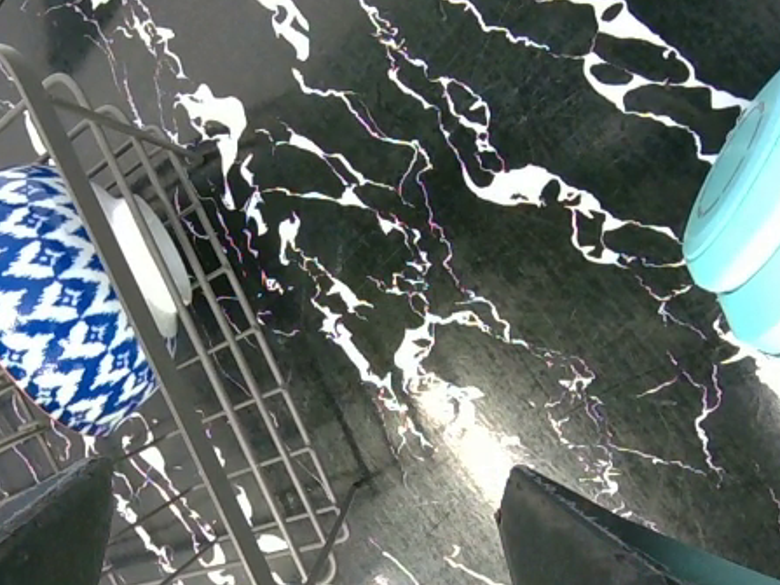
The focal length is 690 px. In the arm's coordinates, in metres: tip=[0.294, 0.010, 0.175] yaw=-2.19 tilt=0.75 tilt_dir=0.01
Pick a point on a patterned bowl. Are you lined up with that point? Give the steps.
Patterned bowl: pixel (46, 311)
Going straight down, the gripper lands at: (488, 337)
Error right in the image ≈ -0.121 m
Error up in the image ≈ 0.021 m
Image right, in the arm's axes = (cos(yaw), sin(yaw)) = (cos(-2.19), sin(-2.19)) = (-0.580, -0.814)
Image up, in the arm's axes = (-sin(yaw), cos(yaw)) = (0.814, -0.580)
Move = error right * image right + error up * image up = -0.121 * (-0.580, -0.814) + 0.021 * (0.814, -0.580) = (0.087, 0.086) m
New position = tip + move = (0.294, 0.010) + (0.087, 0.086) = (0.381, 0.096) m
Distance to move = sqrt(0.087^2 + 0.086^2) = 0.122 m
Lined up (within 0.02 m)? 0.122 >= 0.02, so no
